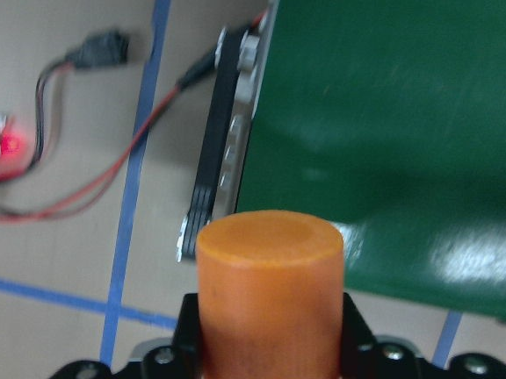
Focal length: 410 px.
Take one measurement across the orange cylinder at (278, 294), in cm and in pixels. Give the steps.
Physical size ≈ 4.5 cm
Opposite edges: (198, 294), (342, 294)
Size in the image = 342 - 198 = 144 px
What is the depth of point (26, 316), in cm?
30.8
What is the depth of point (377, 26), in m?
0.185
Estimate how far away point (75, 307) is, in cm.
30.4
